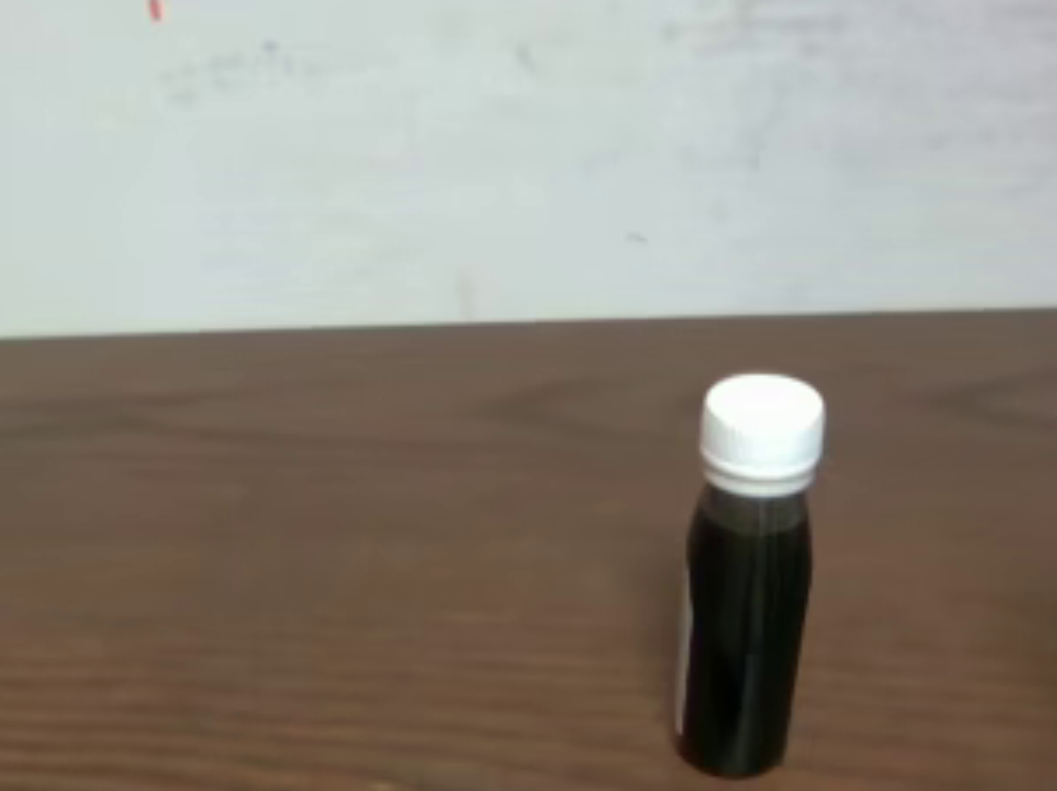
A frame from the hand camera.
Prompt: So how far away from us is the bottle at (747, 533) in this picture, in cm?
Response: 28.8cm

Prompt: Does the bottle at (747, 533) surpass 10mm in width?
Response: Yes

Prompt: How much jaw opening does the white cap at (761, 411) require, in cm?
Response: 2.8cm

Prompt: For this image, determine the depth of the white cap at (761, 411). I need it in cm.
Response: 27.4cm

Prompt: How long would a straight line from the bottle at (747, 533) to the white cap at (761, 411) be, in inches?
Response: 1.3in

